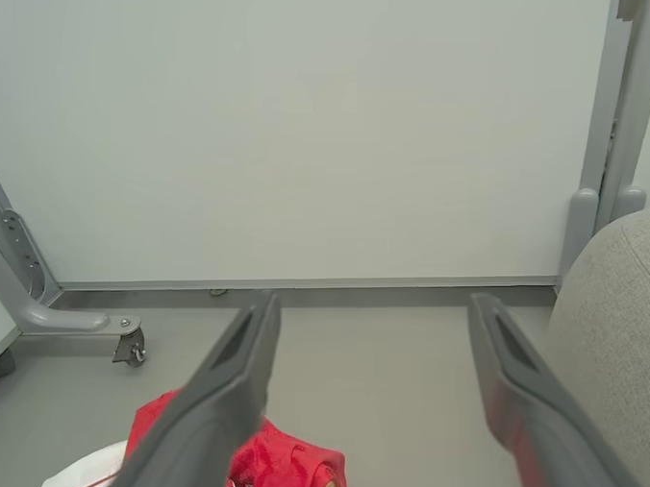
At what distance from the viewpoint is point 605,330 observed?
37.6cm

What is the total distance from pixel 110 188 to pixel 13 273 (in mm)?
209

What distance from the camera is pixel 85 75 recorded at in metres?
0.723

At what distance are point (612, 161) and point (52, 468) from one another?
919 millimetres

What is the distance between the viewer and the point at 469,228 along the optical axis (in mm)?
751

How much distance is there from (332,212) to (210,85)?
0.857 feet

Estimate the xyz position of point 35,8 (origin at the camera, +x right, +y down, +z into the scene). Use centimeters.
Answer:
(-40.2, -32.7, 68.4)

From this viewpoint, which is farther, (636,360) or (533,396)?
(636,360)

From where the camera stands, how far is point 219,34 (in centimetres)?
66.5

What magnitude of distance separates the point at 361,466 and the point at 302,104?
1.666ft

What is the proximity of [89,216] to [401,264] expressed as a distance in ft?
1.810

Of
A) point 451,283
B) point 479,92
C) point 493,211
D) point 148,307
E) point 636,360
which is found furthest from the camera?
point 148,307

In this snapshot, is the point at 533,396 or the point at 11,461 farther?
the point at 11,461

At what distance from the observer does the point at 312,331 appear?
2.764ft

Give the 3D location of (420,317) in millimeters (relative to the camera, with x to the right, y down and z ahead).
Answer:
(173, 134, 833)

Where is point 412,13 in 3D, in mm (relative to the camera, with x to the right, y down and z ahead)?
(113, -296, 615)

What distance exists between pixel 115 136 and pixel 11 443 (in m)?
0.497

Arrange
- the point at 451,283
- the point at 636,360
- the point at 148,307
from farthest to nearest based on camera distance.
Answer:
the point at 148,307
the point at 451,283
the point at 636,360

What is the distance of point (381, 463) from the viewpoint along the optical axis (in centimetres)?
60.1

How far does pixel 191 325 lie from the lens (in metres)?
0.912

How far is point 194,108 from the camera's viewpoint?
72.5 centimetres

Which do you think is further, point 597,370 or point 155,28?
point 155,28

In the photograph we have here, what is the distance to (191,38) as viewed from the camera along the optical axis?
0.675 m
